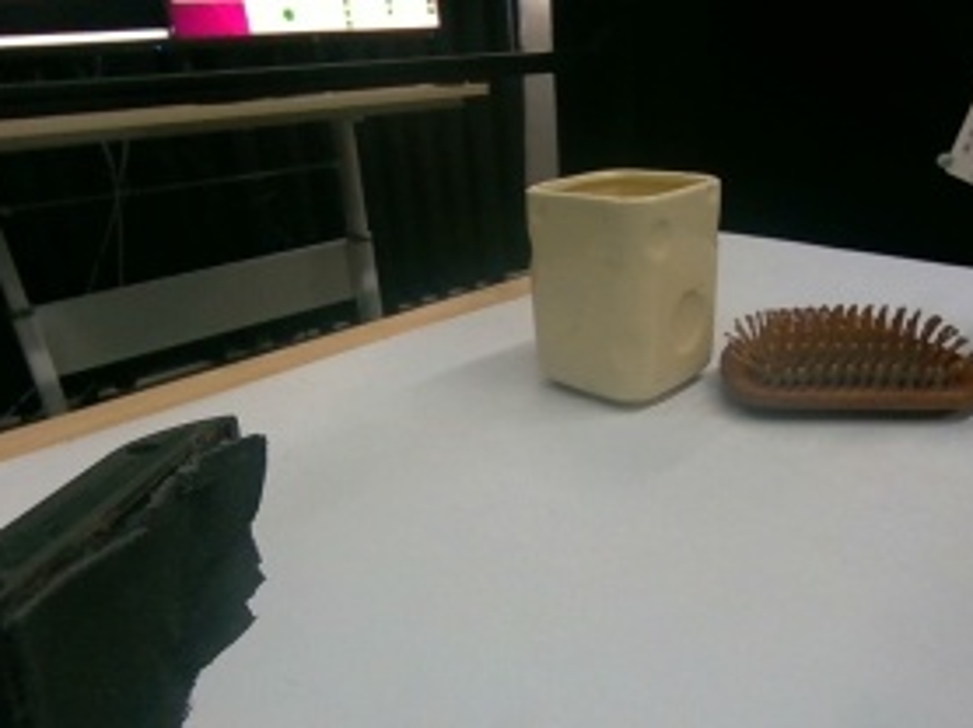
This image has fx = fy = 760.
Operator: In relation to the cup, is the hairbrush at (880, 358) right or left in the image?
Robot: right
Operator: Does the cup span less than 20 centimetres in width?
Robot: yes
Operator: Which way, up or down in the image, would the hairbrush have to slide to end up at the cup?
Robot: up
